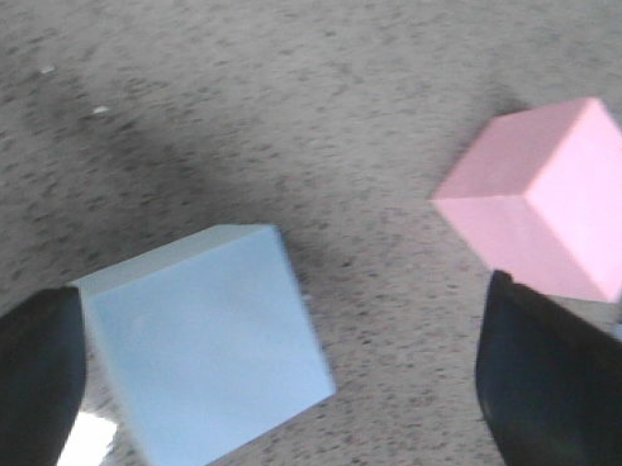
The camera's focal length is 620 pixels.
Tell me the distance from the viewpoint to the surface at (238, 236). A rough figure will do.
8 inches.
What's the camera's distance to the surface at (615, 356)? A rough figure will do.
3 inches.
how far the surface at (615, 356) from the surface at (17, 450)
A rough figure will do.
3 inches.
How distant is the surface at (427, 448) from the surface at (238, 236)? A rough figure will do.
6 inches.
distance from camera to the surface at (3, 445)? A rough figure will do.
3 inches.
